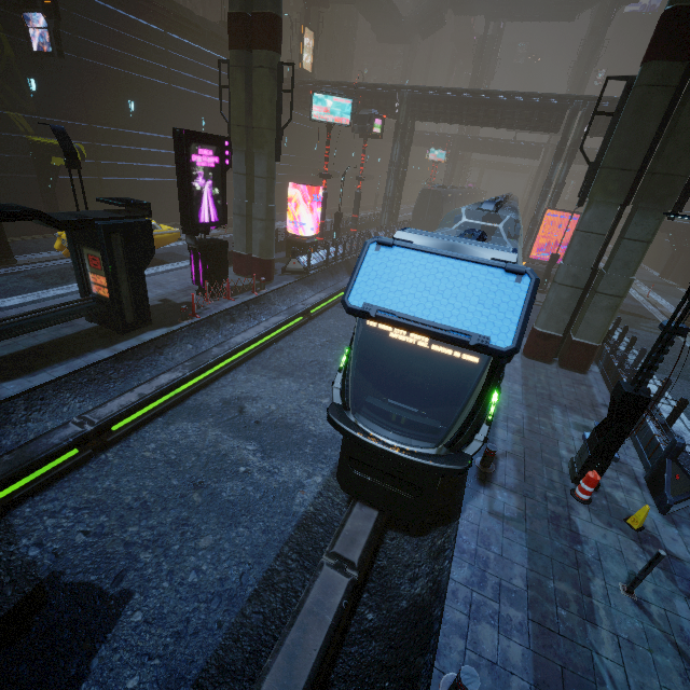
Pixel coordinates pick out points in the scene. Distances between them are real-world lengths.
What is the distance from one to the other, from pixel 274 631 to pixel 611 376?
1271cm

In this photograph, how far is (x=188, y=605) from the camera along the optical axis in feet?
18.8

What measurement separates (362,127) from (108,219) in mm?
22684

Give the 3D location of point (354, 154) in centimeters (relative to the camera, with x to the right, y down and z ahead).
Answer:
(139, -2880, 5222)

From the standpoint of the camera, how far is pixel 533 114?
2652 cm

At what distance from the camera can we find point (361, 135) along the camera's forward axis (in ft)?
91.5

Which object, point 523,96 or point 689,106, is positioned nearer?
point 689,106

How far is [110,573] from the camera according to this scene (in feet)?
19.7

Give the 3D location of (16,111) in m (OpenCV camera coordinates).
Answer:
(-16.73, -11.89, 17.58)

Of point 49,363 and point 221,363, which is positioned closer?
point 49,363

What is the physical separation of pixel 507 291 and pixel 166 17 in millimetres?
31414

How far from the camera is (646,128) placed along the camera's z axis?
31.7ft

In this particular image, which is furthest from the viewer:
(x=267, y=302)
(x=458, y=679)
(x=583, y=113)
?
(x=583, y=113)

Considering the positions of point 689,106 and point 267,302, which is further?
point 267,302

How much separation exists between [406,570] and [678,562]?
5012 mm

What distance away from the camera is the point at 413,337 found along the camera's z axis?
5273mm

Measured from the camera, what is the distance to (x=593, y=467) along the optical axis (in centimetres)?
746

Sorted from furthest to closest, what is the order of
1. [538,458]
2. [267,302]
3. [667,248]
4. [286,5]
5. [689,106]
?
[286,5] > [667,248] > [267,302] > [689,106] > [538,458]

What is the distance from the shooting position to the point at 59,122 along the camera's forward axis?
18953 mm

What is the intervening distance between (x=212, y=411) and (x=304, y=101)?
3451 centimetres

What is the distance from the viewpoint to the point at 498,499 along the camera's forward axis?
711cm

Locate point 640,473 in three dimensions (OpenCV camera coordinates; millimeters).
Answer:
(7157, 3116, 8344)

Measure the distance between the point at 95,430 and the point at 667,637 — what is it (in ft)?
37.0
